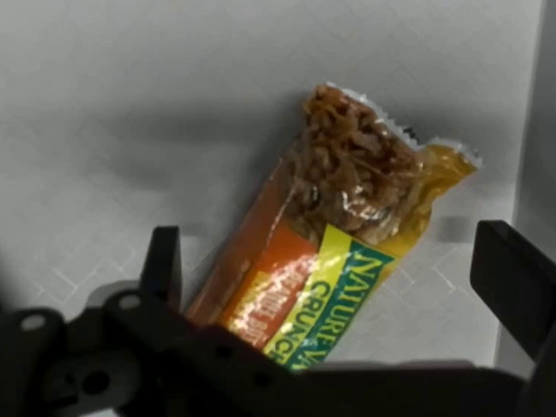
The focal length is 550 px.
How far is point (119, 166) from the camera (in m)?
0.170
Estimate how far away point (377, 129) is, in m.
0.142
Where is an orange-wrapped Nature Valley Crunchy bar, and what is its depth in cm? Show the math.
Position in the image: (337, 217)
Opposite edges: (259, 195), (392, 269)
Size in the image = sqrt((392 - 259)**2 + (269 - 195)**2) = 152 px
Real size ~ 4.2 cm
Distance = focal length * real size / size in the image = 550 * 4.2 / 152 = 15.2 cm
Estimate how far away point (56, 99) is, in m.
0.164
